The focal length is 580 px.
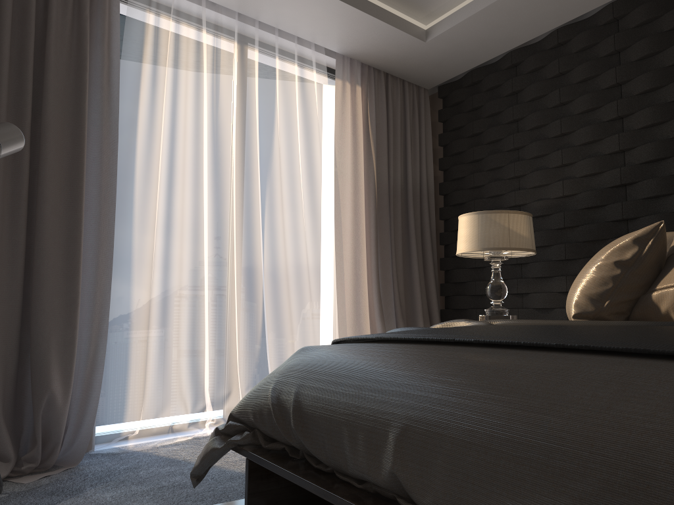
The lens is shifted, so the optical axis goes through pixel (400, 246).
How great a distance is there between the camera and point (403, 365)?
1401 mm

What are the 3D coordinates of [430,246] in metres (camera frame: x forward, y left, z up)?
(4.52, -0.23, 0.00)

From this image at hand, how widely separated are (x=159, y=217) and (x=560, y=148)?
2.44 meters

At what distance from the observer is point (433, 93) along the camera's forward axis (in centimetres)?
487

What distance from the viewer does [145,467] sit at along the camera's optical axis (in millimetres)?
2541

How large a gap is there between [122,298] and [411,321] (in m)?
2.04

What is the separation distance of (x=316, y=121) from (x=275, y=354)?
1564 mm

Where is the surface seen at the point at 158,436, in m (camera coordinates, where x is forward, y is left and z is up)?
(3.03, 1.27, -0.99)

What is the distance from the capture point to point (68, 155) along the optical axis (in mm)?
2740

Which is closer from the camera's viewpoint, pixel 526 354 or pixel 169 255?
pixel 526 354

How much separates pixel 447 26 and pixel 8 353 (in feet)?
9.92

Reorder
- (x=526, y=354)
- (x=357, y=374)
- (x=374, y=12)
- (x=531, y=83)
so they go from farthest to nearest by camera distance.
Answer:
(x=531, y=83) > (x=374, y=12) > (x=357, y=374) > (x=526, y=354)

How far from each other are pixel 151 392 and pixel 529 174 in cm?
264

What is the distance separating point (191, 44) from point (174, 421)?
83.7 inches

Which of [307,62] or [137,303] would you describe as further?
[307,62]

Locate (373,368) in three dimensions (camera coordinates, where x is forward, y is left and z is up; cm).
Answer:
(147, 7, -31)

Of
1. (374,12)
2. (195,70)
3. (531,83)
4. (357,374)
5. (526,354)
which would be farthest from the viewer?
(531,83)

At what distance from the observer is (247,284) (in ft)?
11.5

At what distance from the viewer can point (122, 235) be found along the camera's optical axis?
298 centimetres

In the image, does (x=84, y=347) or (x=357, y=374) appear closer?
(x=357, y=374)

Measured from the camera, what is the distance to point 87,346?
270 cm

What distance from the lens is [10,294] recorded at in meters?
2.50

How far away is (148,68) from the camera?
317cm
